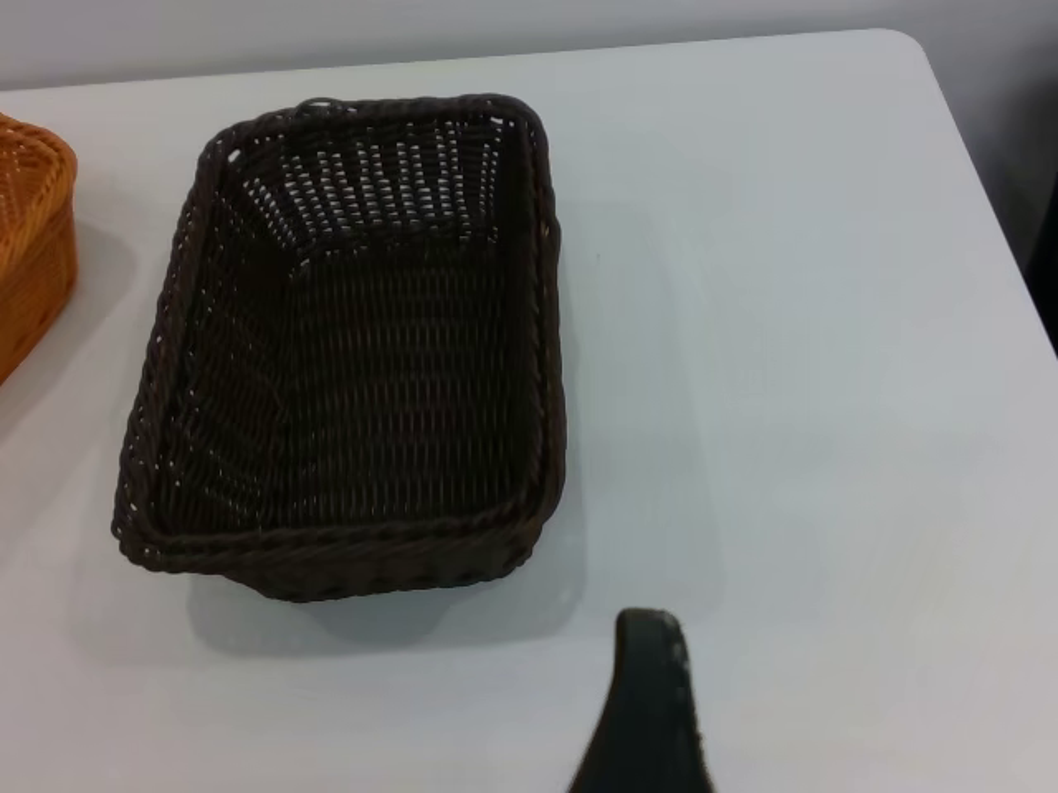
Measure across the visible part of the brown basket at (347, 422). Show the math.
Actual size ≈ 19.5 cm
Edge pixels: (147, 356), (557, 343)
Size in pixels = √((557 − 147)² + (356 − 343)²) = 410 px
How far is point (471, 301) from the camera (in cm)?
59.5
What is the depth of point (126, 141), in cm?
69.3
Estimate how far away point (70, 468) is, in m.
0.55
